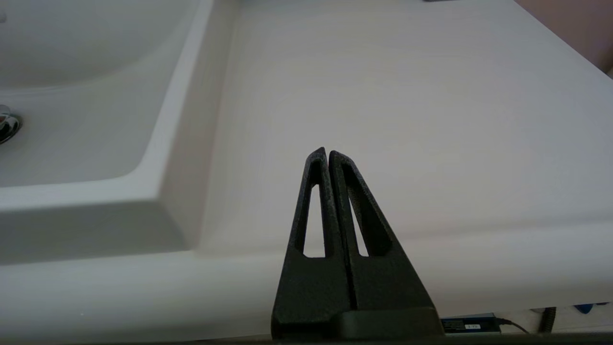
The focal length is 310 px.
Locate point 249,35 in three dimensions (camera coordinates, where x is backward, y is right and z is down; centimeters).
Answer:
(-38.4, -7.4, -17.4)

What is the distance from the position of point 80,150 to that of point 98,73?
147 millimetres

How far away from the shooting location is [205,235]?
21.1cm

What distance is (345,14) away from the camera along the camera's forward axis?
1.329 ft

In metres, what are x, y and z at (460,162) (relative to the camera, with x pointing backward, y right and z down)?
(-0.244, 0.122, -0.009)

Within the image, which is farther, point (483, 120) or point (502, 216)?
point (483, 120)

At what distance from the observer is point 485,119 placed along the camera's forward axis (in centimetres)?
27.3

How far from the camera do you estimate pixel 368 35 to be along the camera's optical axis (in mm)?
369

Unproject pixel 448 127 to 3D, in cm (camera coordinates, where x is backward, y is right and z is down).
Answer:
(-26.9, 12.3, -4.1)

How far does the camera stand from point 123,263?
0.619 feet

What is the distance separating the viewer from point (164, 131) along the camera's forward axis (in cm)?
19.1

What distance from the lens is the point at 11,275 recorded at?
0.610 feet

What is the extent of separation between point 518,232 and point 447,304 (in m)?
0.07

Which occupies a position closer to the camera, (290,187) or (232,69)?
(290,187)

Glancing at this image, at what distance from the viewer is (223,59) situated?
330 millimetres

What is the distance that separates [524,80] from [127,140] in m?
0.41

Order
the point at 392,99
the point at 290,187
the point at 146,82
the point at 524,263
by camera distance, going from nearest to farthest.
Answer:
the point at 524,263, the point at 290,187, the point at 392,99, the point at 146,82

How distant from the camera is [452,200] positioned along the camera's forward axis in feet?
0.73

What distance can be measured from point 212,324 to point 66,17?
0.42 m

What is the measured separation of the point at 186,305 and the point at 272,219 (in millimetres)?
76

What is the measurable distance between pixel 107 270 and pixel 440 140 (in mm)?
261

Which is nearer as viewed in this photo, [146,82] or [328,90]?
[328,90]

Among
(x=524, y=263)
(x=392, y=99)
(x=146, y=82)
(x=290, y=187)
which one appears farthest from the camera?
(x=146, y=82)
